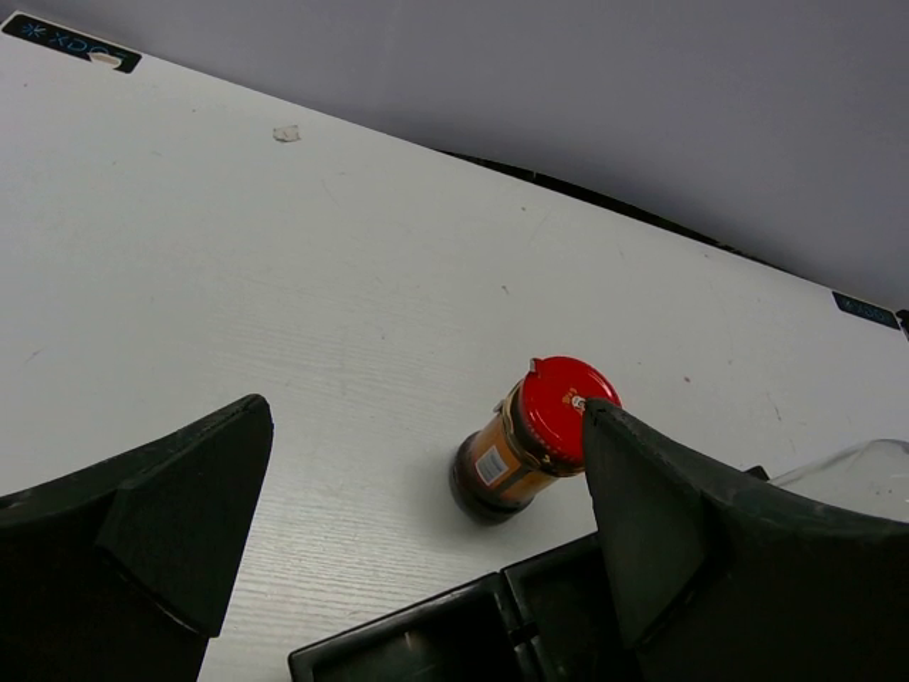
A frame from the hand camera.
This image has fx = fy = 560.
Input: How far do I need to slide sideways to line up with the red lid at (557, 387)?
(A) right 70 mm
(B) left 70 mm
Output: (A) right 70 mm
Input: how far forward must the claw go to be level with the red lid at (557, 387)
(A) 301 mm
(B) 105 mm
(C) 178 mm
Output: (B) 105 mm
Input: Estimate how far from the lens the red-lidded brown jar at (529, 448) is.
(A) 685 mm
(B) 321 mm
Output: (B) 321 mm
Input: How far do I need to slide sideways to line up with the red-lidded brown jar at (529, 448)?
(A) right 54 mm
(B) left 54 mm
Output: (A) right 54 mm
